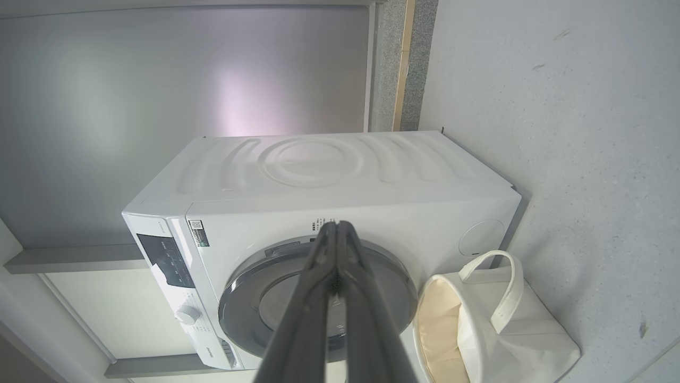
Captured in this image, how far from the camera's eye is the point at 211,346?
28.03 inches

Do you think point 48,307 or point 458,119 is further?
point 48,307

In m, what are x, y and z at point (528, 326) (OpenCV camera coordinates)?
(0.344, 0.247, 0.456)

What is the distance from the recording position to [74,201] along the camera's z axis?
1.344 meters

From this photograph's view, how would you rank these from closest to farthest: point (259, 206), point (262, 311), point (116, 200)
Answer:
1. point (259, 206)
2. point (262, 311)
3. point (116, 200)

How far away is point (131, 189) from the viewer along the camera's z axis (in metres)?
1.354

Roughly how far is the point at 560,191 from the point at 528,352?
0.298 meters

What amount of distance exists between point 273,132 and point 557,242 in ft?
3.844

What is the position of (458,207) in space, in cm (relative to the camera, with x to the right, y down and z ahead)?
(25.1, 3.8, 54.1)

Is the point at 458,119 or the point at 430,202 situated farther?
the point at 458,119

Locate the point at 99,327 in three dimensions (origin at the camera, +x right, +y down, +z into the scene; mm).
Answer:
(-1581, 924, 1676)

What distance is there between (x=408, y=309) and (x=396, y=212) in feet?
0.891

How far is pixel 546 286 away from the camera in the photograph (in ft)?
1.702

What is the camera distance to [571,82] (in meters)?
0.460

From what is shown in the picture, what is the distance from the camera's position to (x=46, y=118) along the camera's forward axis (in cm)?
114.5

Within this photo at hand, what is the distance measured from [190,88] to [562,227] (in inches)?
54.76

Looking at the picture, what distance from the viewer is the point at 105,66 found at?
1.087m

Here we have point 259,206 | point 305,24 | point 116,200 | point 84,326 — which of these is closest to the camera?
point 259,206

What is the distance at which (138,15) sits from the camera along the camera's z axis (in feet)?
3.359

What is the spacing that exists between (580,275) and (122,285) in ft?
7.059

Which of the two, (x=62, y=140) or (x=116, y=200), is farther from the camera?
(x=116, y=200)

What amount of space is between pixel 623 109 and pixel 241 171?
71.8cm

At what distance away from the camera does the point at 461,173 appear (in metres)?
0.622
